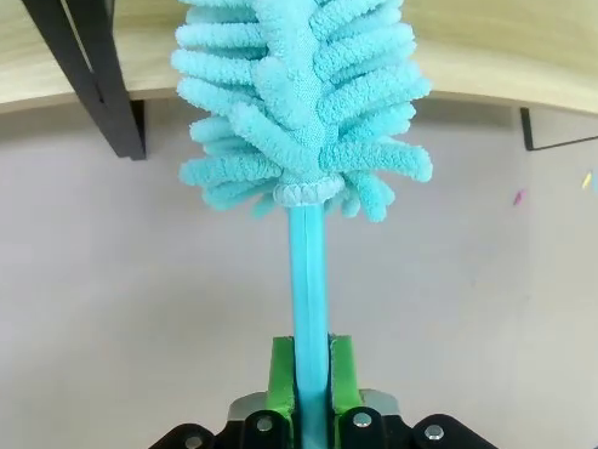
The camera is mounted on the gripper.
Roughly how far is the fluffy teal microfibre duster at (297, 86) from the shelves at (497, 26) in the actual scene?
A. 10cm B. 20cm
B
The spot at pixel (0, 16) from the spot at pixel (455, 47), distance?
A. 33cm B. 23cm C. 47cm
B
How much distance separates the camera from the shelves at (497, 26)?
A. 36cm B. 15cm C. 23cm
C
